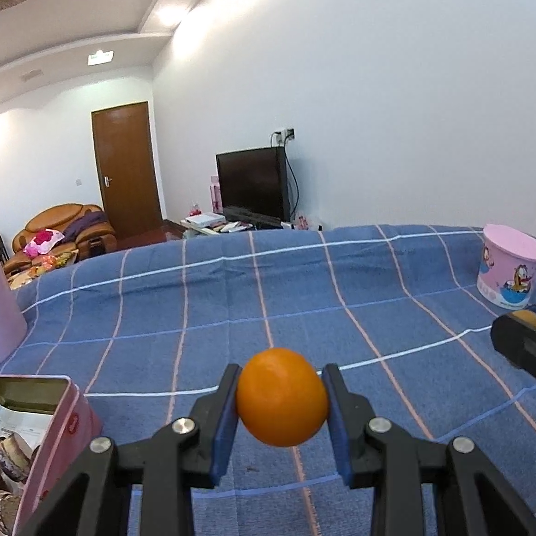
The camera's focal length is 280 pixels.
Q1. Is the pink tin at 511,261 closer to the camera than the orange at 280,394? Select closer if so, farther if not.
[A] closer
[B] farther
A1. [B] farther

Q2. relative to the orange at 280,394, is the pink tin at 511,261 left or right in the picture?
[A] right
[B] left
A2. [A] right

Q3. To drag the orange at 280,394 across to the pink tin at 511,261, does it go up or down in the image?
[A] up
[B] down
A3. [A] up

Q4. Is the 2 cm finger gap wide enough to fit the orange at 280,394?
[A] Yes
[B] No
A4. [B] No

